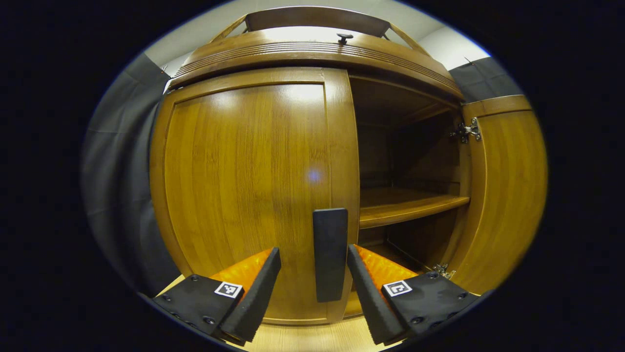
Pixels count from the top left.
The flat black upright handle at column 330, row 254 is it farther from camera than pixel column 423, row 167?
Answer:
no
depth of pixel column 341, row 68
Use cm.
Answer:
15.9 centimetres
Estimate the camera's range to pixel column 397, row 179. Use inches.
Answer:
18.8 inches
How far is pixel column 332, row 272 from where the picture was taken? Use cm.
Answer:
14.5 centimetres
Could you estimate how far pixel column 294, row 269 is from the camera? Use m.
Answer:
0.172 metres
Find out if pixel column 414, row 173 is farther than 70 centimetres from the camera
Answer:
no
